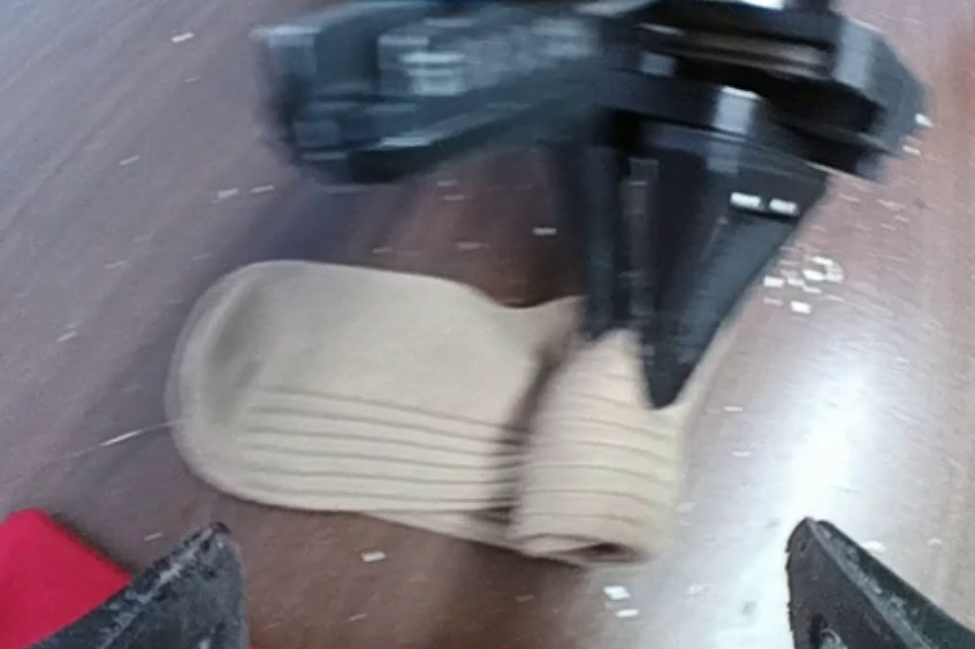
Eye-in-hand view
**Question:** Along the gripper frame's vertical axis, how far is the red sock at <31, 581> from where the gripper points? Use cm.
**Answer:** For the arm to point straight at the red sock at <31, 581>, its up/down shift in the gripper's frame is 8 centimetres down.

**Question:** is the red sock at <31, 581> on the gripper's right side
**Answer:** No.

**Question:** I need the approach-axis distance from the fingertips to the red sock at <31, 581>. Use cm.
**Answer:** Ignoring sideways offset, the red sock at <31, 581> is ahead of the fingertips along the gripper's pointing direction by 2 centimetres.

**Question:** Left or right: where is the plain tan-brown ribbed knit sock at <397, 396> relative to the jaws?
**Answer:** The side of the gripper that the plain tan-brown ribbed knit sock at <397, 396> is on is the left.

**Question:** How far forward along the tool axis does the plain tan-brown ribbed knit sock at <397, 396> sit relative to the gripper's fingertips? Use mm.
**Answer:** The gripper's remaining advance to be level with the plain tan-brown ribbed knit sock at <397, 396> is 86 millimetres.

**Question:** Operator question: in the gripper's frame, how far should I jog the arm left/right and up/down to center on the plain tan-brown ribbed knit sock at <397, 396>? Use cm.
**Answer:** Aligning the claw with the plain tan-brown ribbed knit sock at <397, 396> in the gripper frame takes 4 centimetres to the left and 3 centimetres down.

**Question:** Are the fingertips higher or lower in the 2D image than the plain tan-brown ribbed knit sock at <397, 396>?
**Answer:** The fingertips are lower in the 2D image.

